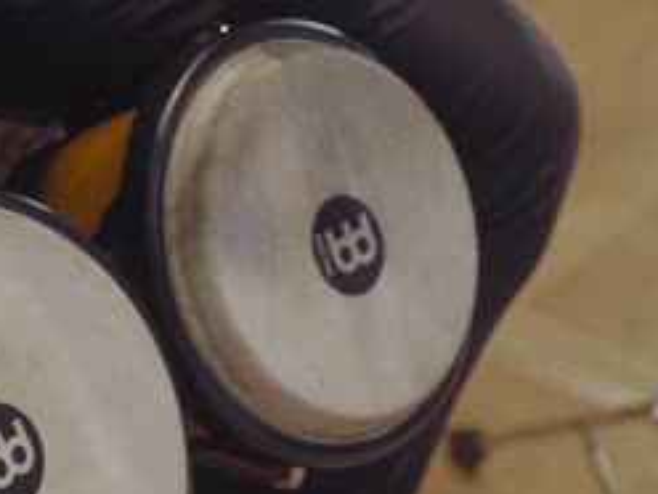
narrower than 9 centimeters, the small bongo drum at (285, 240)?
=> No.
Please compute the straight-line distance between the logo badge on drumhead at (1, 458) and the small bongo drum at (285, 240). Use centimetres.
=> 19.2 centimeters.
